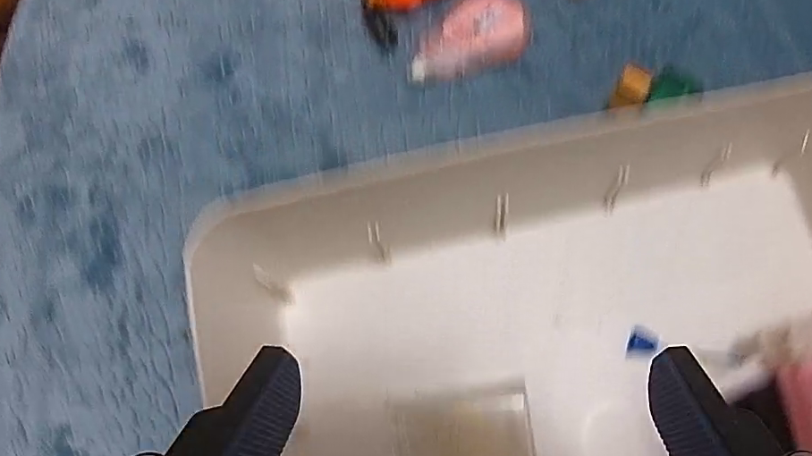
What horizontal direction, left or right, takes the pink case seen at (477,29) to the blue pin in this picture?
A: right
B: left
A
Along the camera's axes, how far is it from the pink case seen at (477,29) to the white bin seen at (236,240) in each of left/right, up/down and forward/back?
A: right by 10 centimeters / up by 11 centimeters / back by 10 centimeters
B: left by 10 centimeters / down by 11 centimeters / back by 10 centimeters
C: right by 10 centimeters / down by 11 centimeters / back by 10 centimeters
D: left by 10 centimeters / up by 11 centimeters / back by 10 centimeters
B
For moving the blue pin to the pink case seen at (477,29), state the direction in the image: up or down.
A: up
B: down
A
